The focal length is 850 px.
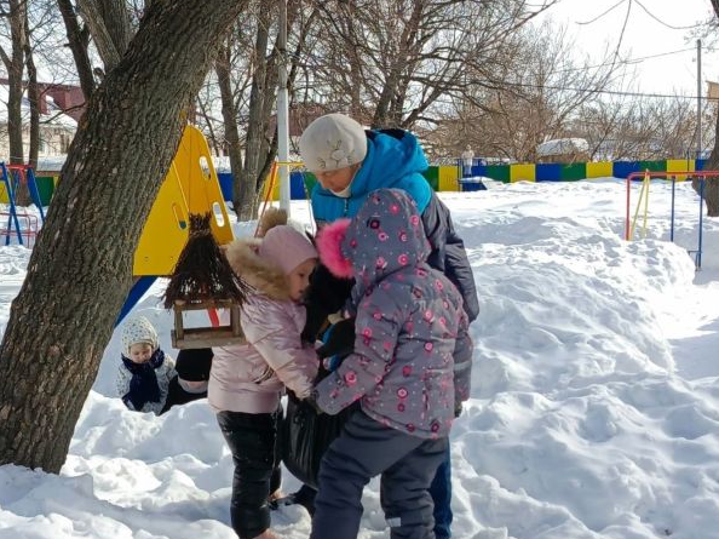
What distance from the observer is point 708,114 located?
166 feet

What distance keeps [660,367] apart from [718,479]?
2.69m

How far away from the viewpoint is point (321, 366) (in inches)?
122

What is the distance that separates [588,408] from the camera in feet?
15.4

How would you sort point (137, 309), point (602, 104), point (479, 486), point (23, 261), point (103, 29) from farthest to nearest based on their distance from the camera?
point (602, 104), point (23, 261), point (137, 309), point (103, 29), point (479, 486)

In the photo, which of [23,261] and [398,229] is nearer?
[398,229]

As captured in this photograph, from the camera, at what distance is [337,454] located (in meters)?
3.04

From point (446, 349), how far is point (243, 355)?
2.76ft

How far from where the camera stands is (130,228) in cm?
322

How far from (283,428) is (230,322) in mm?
536

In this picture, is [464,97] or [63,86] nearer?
[464,97]

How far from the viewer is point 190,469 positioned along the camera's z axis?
4.23 m

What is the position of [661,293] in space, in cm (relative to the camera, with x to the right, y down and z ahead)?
(340, 27, 964)

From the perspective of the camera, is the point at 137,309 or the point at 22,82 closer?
the point at 137,309

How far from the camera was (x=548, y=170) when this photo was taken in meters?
34.0

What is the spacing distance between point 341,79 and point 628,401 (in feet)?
25.4

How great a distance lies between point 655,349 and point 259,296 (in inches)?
179

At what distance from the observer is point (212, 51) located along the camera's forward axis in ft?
10.6

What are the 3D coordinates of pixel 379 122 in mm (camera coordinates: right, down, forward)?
(331, -2445, 14210)

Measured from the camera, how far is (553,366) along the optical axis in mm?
5753

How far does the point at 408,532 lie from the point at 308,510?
0.76 meters

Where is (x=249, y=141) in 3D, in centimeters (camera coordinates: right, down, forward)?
(-188, -220, 1451)

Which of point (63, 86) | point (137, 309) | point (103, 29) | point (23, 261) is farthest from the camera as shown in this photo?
point (63, 86)
